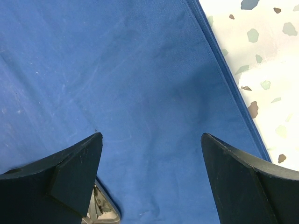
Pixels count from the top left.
For alignment with the cloth near (140, 84), is a left correction of the hand required? Return a boolean. -> True
How far away along the pointing direction is the cloth near (140, 84) from the gripper fingertips, in m? Roughly is fine. Just the number. -> 0.08
